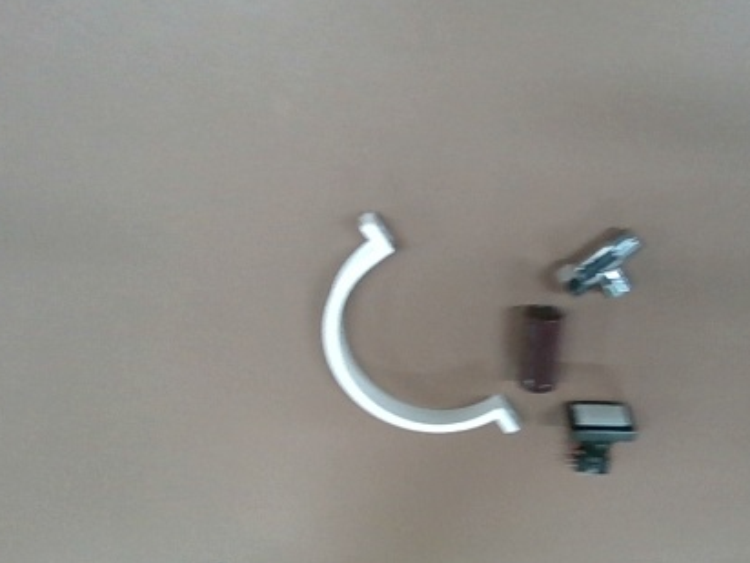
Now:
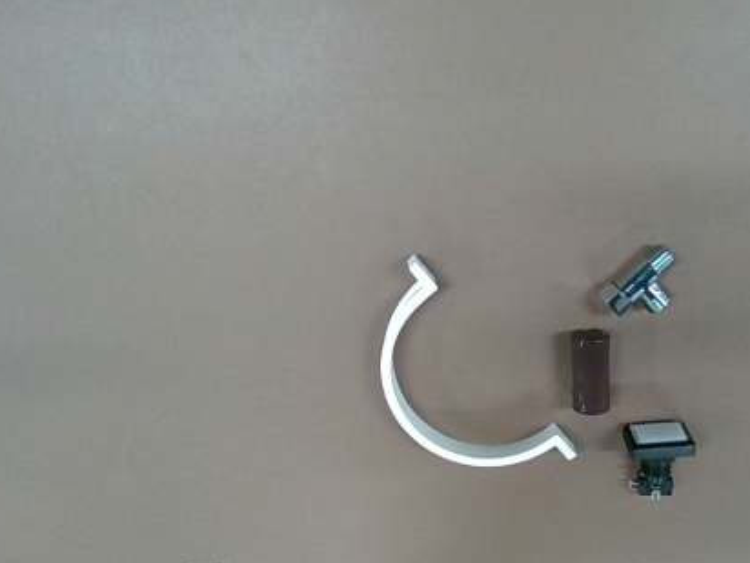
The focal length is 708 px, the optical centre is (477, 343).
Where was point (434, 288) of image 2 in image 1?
[389, 250]
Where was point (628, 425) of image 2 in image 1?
[572, 404]
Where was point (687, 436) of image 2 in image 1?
[629, 421]
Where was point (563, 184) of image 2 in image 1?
[533, 155]
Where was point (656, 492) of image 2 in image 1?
[591, 470]
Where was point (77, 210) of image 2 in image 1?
[5, 124]
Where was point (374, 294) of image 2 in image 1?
[324, 247]
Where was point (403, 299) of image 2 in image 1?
[354, 256]
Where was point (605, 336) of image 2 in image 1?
[559, 315]
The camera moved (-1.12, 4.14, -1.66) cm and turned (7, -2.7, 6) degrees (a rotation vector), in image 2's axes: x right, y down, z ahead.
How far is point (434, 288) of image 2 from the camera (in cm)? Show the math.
Match in image 1: (389, 250)
Lens distortion: small
Corrected for the turn = (389, 250) rotated by (-7, 2.7, -6) degrees = (419, 345)
Parallax in y = 345 - 288 = 57 px
Pixels from centre = 345 - 343 = 2 px
Depth = (focal length * move down - pixels from centre * move ahead) / parallax = (708 * 4.14 - 2 * (-1.66)) / 57 = (2931.12 - (-3.32)) / 57 = 2934.44 / 57 = 51.5 cm
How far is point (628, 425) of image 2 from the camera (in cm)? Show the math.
Match in image 1: (572, 404)
Lens distortion: small
Corrected for the turn = (572, 404) rotated by (-7, 2.7, -6) degrees = (619, 481)
Parallax in y = 481 - 425 = 56 px
Pixels from centre = 481 - 343 = 138 px
Depth = (focal length * move down - pixels from centre * move ahead) / parallax = (708 * 4.14 - 138 * (-1.66)) / 56 = (2931.12 - (-229.08)) / 56 = 3160.2 / 56 = 56.4 cm
